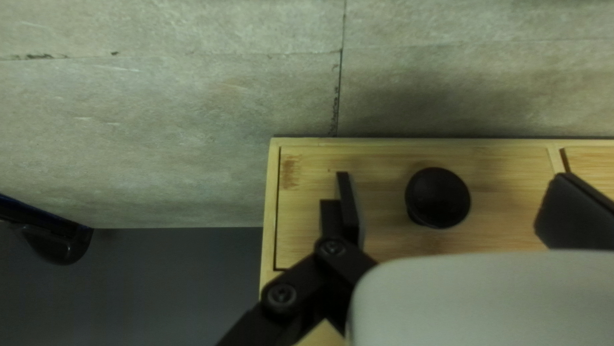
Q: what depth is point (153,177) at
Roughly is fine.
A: 27 centimetres.
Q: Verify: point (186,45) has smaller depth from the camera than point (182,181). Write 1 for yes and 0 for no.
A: 1
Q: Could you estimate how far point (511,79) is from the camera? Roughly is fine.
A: 16 centimetres.
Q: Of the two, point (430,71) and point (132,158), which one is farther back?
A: Point (132,158).
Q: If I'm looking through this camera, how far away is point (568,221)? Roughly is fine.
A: 14 centimetres.
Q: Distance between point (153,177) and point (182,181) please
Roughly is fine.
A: 2 centimetres.
